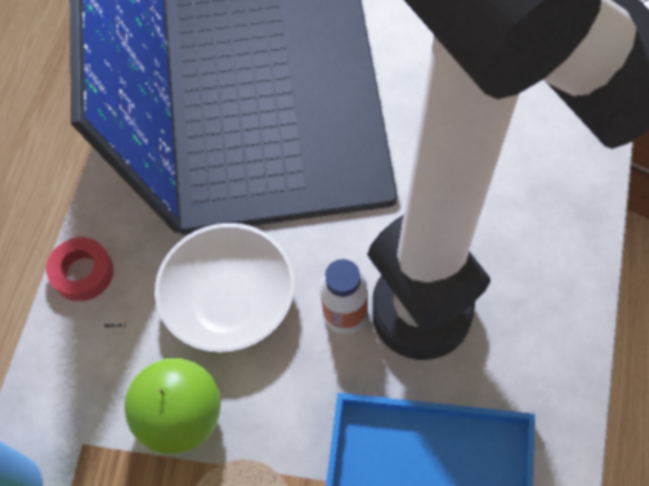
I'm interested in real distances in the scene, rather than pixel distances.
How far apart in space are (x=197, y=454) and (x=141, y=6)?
1.452ft

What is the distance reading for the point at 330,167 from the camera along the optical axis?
0.85m

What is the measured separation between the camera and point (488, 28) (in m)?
0.40

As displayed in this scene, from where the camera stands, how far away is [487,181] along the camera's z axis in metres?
0.55

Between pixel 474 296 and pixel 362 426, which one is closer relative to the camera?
pixel 474 296

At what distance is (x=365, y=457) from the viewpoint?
2.405ft

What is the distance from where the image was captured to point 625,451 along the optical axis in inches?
59.34

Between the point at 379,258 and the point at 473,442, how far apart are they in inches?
7.33

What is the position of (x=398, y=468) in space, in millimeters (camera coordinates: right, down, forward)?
(63, 194, 727)

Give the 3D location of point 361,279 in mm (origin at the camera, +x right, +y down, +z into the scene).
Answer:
(32, 32, 734)

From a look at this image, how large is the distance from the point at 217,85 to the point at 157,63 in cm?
6.5

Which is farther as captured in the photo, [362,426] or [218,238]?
[218,238]

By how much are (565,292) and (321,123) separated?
0.29 metres

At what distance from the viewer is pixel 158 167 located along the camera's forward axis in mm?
807

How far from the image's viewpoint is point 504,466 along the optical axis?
0.72 meters

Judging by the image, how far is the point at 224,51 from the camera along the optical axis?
3.027ft

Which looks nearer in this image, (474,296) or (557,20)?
(557,20)

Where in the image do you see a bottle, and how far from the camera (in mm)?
[344, 296], 724 mm

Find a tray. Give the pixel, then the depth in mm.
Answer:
(431, 472), 724 mm
